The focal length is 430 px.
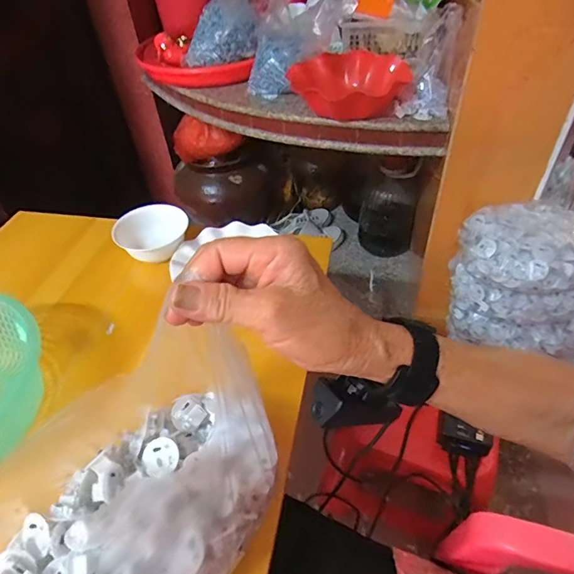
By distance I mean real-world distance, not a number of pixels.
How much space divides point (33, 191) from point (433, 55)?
1.050 m

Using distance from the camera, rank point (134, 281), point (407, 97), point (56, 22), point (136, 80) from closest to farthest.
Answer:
point (134, 281) < point (407, 97) < point (56, 22) < point (136, 80)

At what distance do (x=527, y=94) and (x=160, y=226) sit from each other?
63.3 cm

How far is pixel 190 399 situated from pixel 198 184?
37.75 inches

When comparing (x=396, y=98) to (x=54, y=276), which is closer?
(x=54, y=276)

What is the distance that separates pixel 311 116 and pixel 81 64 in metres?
0.705

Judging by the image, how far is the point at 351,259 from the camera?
4.374ft

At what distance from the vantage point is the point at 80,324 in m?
0.597

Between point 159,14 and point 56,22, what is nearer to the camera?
point 56,22

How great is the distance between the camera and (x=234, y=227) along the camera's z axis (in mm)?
714

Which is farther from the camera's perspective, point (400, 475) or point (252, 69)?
point (252, 69)

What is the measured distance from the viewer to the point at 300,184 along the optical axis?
153.9 centimetres

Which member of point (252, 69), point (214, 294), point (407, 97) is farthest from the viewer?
point (252, 69)

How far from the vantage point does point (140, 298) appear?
632 mm

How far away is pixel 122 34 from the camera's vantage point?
1129 millimetres

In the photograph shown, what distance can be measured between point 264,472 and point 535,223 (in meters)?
0.623

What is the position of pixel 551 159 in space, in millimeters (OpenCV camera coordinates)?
(485, -233, 788)

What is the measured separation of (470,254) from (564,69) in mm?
318

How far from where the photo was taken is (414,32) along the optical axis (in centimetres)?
85.5

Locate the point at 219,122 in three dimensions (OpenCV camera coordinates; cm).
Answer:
(-15.2, -37.0, 96.7)

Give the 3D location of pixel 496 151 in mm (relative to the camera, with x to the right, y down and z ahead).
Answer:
(405, -262, 834)

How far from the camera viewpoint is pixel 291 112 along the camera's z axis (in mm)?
866

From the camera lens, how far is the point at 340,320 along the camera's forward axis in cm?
25.3
